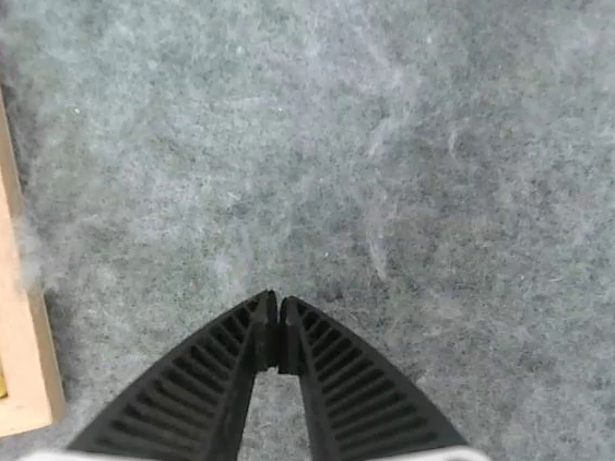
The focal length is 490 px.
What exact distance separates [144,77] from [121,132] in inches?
0.69

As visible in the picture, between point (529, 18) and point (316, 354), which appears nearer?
point (316, 354)

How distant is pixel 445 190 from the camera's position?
0.154m

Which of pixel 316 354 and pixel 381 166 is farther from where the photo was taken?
pixel 381 166

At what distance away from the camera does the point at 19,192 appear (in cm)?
14.0

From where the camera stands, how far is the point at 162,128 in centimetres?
14.5

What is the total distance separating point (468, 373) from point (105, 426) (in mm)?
110

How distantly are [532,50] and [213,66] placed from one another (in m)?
0.100

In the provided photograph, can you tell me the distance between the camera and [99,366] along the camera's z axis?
0.469 feet

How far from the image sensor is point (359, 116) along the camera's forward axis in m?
0.151

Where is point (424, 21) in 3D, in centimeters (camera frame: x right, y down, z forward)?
(3.6, -6.5, 15.3)

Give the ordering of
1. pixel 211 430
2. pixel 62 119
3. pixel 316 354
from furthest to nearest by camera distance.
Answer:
1. pixel 62 119
2. pixel 316 354
3. pixel 211 430

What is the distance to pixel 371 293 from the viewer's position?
0.151m

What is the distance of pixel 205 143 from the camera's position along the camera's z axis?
14.6 cm

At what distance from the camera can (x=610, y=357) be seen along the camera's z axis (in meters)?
0.161

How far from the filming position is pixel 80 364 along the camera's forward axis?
5.61 inches

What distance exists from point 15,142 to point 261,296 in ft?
0.274

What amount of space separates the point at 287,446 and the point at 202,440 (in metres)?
0.072

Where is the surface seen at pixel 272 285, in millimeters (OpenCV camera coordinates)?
(-10, 16, 148)

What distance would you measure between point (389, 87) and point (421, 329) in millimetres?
75

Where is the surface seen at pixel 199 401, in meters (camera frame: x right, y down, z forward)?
(-0.020, 0.032, 0.092)

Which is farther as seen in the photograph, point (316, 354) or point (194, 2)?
point (194, 2)

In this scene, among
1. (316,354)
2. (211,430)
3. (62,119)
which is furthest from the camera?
(62,119)
